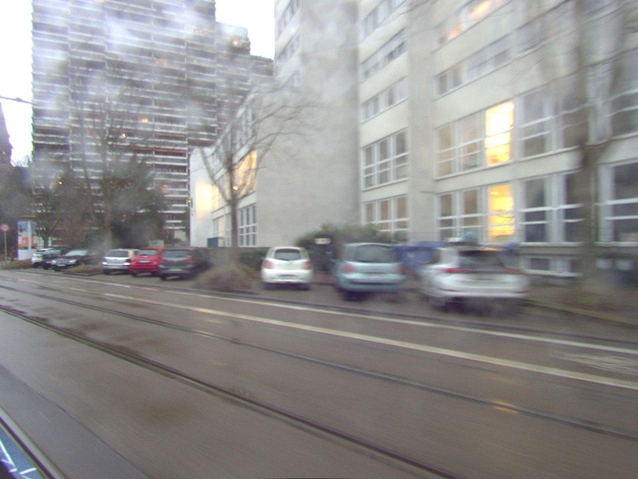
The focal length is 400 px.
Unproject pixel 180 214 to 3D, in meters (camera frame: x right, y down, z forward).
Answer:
(-24.58, -4.20, 69.84)

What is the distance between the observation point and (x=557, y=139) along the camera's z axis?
16.5 m

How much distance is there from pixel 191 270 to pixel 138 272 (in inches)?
242

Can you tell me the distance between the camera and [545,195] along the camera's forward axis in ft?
61.7

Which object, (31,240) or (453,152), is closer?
(453,152)

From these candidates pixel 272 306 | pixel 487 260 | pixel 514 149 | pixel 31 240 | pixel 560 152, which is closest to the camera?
pixel 487 260

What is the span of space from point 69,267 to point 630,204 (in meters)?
29.0

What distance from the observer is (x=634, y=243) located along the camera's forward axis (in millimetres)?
13926

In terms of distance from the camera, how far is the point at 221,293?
12.9 meters

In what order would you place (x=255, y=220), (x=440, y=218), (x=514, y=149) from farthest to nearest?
(x=255, y=220)
(x=440, y=218)
(x=514, y=149)

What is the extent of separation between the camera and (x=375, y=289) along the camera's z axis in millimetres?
10233

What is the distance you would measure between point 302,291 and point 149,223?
2330 centimetres

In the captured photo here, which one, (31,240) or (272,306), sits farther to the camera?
(31,240)

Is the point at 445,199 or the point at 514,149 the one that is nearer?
the point at 514,149

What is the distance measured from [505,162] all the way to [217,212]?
93.1ft

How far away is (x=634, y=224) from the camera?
548 inches

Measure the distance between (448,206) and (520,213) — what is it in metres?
5.67

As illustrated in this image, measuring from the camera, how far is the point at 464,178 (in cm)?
2099

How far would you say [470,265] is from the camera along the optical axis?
8334mm

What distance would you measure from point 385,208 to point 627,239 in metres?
18.5

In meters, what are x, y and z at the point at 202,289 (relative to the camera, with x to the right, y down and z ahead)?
(-4.05, 1.69, 13.75)

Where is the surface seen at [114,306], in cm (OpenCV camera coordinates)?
(-512, 164, 985)

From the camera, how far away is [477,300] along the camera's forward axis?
8307 mm
